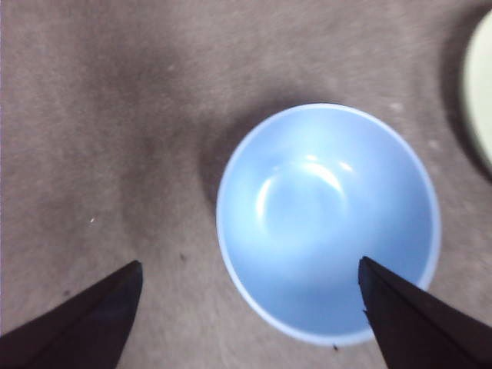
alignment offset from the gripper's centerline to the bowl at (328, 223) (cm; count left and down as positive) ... (-5.4, 4.3)
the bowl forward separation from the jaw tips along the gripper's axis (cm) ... 12.0
